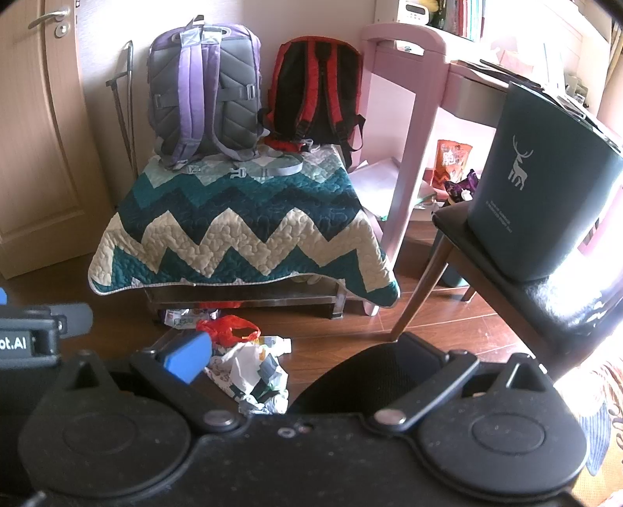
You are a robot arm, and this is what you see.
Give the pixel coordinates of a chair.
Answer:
x=492, y=278
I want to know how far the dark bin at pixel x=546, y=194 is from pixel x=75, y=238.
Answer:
around 147.5 cm
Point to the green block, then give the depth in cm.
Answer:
no green block in view
